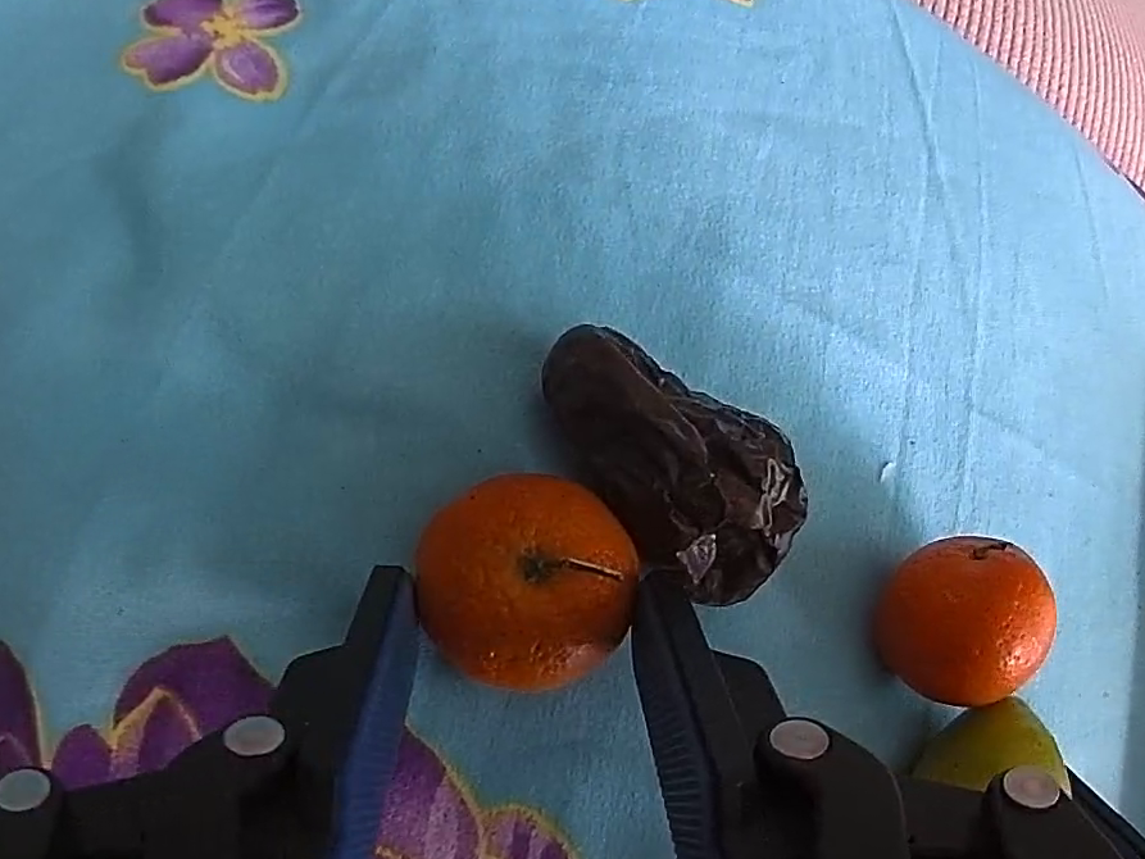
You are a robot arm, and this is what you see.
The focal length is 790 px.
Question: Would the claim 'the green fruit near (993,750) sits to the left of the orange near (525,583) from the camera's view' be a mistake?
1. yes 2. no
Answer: 1

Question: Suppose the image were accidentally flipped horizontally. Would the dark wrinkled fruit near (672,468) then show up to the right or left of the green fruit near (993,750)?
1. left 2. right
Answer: 2

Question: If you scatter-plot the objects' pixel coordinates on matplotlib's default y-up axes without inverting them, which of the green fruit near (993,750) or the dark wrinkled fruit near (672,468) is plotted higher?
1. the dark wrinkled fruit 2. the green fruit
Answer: 2

